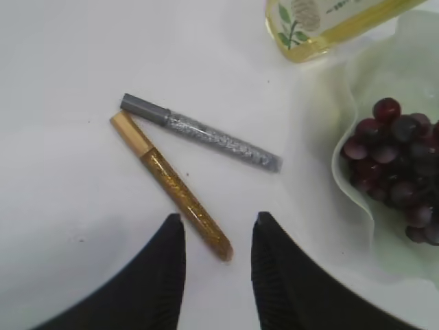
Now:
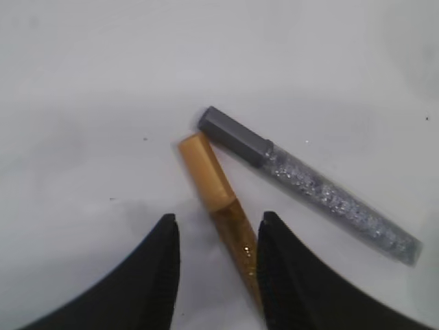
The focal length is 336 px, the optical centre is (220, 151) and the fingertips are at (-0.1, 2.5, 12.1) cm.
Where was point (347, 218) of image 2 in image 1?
[227, 147]
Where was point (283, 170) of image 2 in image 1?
[179, 124]
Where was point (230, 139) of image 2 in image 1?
[141, 110]
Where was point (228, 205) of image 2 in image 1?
[149, 151]
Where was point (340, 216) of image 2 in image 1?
[222, 147]
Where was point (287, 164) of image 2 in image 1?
[181, 121]
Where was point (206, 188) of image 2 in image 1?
[133, 143]
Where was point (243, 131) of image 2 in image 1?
[149, 105]
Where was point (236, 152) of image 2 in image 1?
[147, 119]
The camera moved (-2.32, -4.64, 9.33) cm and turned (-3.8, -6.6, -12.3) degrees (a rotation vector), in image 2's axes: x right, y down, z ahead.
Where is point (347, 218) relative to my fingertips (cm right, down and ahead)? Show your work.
Same point in image 1: (227, 147)
Lens distortion: small
Corrected for the turn = (227, 147) rotated by (3.8, 6.6, 12.3) degrees = (269, 130)
Parallax in y = 130 - 218 = -88 px
Pixels from centre = 130 - 151 = -21 px
Depth = (focal length * move down - pixels from centre * move ahead) / parallax = (336 * (-4.64) - (-21) * 9.33) / (-88) = (-1559.04 - (-195.93)) / (-88) = -1363.11 / (-88) = 15.5 cm
Right of the camera = (x - centre x) * depth / focal length = (347 - 220) * 15.5 / 336 = 5.9 cm
Down from the camera = (y - centre y) * depth / focal length = (218 - 151) * 15.5 / 336 = 3.1 cm
From the fingertips = (right, down, depth) - fingertips = (5.9, 3.1, 15.5) - (-0.1, 2.5, 12.1) = (6.0, 0.6, 3.4) cm
Between the fingers? no
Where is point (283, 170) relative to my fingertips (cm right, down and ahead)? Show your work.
Same point in image 1: (179, 124)
Lens distortion: small
Corrected for the turn = (179, 124) rotated by (3.8, 6.6, 12.3) degrees = (227, 98)
Parallax in y = 98 - 170 = -72 px
Pixels from centre = 98 - 151 = -53 px
Depth = (focal length * move down - pixels from centre * move ahead) / parallax = (336 * (-4.64) - (-53) * 9.33) / (-72) = (-1559.04 - (-494.49)) / (-72) = -1064.55 / (-72) = 14.8 cm
Right of the camera = (x - centre x) * depth / focal length = (283 - 220) * 14.8 / 336 = 2.8 cm
Down from the camera = (y - centre y) * depth / focal length = (170 - 151) * 14.8 / 336 = 0.8 cm
From the fingertips = (right, down, depth) - fingertips = (2.8, 0.8, 14.8) - (-0.1, 2.5, 12.1) = (2.9, -1.7, 2.7) cm
Between the fingers? no
